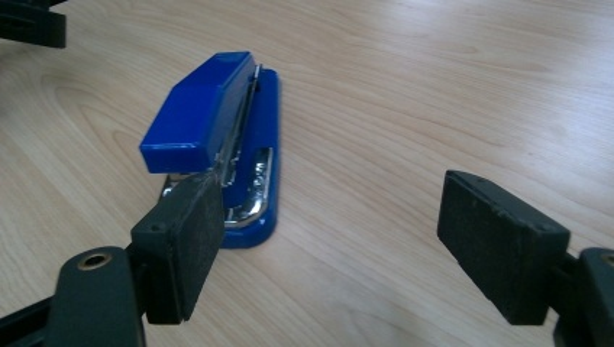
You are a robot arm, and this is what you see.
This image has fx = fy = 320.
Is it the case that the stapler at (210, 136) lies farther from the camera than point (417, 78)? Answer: no
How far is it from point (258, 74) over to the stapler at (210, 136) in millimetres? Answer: Around 115 millimetres.
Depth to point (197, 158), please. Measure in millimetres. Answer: I'd estimate 107 millimetres.
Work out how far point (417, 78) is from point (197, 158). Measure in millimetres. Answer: It comes to 179 millimetres.
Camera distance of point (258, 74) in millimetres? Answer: About 212 millimetres.
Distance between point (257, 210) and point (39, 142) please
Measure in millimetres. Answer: Close to 170 millimetres.
